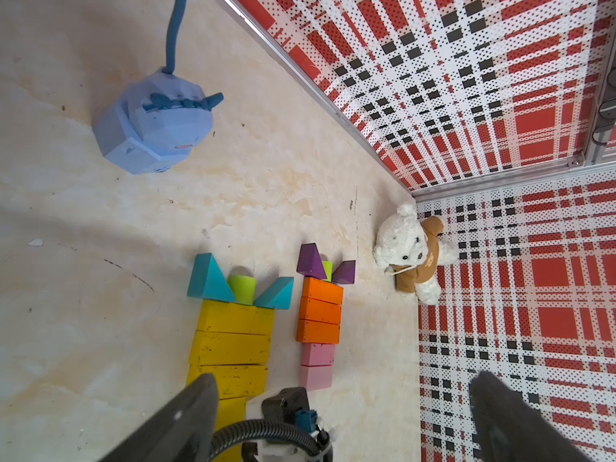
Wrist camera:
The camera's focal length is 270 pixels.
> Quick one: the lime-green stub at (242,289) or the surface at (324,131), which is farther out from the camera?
The surface at (324,131)
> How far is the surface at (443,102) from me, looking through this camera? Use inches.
Roughly 21.8 in
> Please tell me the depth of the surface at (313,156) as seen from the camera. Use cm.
Roughly 48.7 cm
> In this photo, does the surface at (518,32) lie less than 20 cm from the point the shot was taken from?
No
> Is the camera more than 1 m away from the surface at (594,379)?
No
